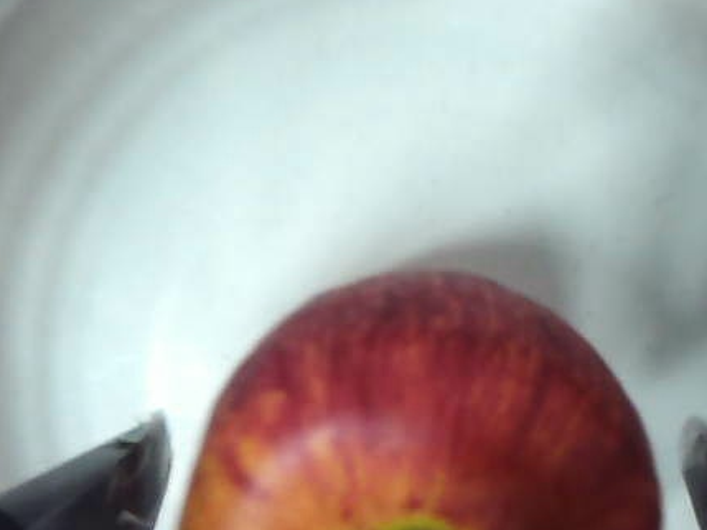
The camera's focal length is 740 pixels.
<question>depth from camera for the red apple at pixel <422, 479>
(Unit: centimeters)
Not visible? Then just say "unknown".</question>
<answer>It's about 8.5 centimetres away.</answer>
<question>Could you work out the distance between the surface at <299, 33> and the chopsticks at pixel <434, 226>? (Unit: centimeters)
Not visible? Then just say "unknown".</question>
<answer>unknown</answer>
